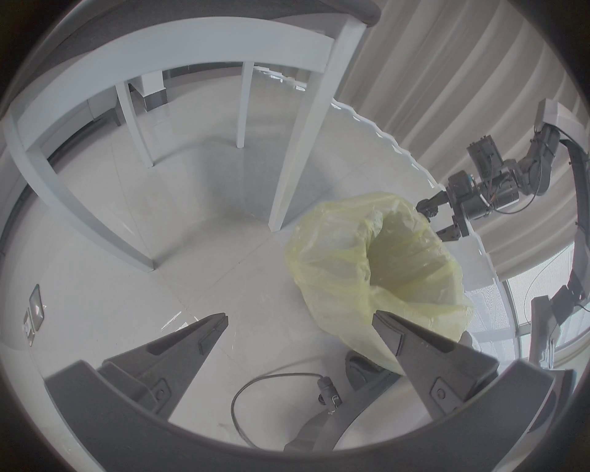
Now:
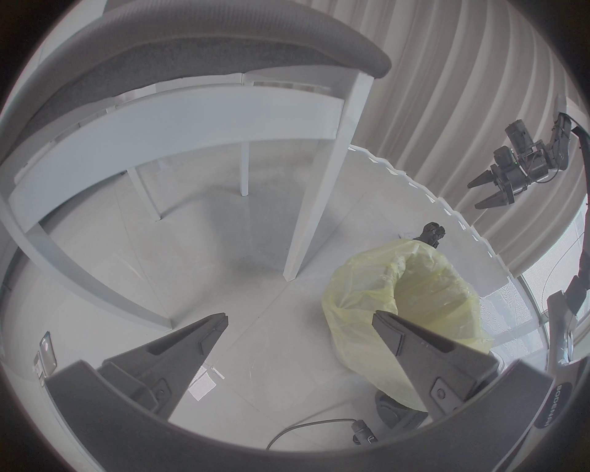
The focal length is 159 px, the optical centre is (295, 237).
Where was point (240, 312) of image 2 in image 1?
[222, 258]
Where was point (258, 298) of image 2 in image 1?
[241, 245]
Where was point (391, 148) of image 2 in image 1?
[400, 125]
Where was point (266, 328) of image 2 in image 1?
[245, 274]
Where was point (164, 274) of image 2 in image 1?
[151, 218]
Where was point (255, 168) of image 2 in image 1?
[255, 123]
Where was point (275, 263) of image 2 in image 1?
[262, 214]
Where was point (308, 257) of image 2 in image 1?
[296, 212]
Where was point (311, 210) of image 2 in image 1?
[297, 148]
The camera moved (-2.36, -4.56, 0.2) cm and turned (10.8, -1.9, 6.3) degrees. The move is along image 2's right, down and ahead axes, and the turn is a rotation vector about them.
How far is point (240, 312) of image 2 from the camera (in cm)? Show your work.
In image 1: (222, 258)
Lens distortion: too large to triangulate
Estimated depth ≈ 34.1 cm
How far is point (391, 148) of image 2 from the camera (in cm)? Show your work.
In image 1: (400, 125)
Lens distortion: too large to triangulate
Estimated depth ≈ 102.9 cm
